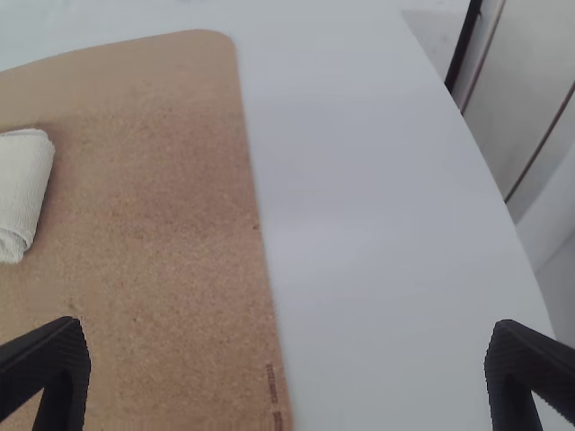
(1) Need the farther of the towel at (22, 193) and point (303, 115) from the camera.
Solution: point (303, 115)
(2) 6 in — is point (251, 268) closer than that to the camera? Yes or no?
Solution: no
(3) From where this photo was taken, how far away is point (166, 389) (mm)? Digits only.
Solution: 263
